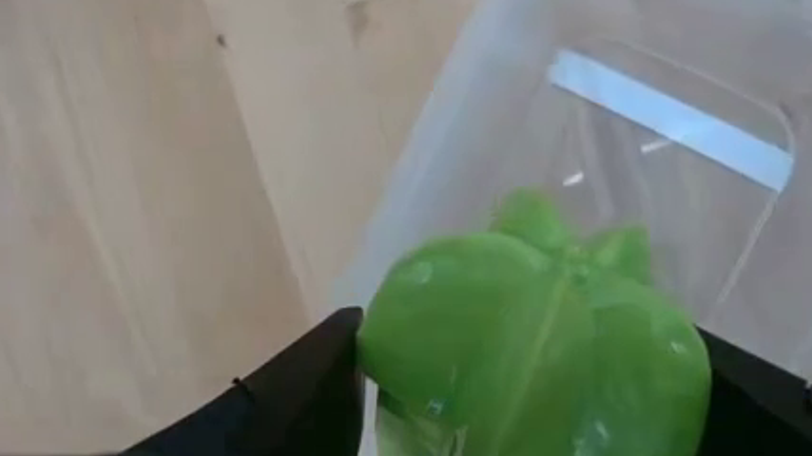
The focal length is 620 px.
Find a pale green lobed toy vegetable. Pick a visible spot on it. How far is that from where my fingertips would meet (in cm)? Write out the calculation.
Where the fingertips would meet: at (499, 332), depth ≈ 10.9 cm
Pale green lobed toy vegetable: at (533, 356), depth ≈ 7.7 cm
Forward = object depth - fingertip depth = 7.7 - 10.9 = -3.2 cm
Right of the fingertips ≈ 0.1 cm
Down from the fingertips ≈ -0.2 cm
Total distance = sqrt(forward^2 + right^2 + down^2) = sqrt((-3.2)^2 + 0.1^2 + (-0.2)^2) = 3.2 cm
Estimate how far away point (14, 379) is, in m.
0.24
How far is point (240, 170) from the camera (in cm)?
22.0
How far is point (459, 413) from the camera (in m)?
0.08
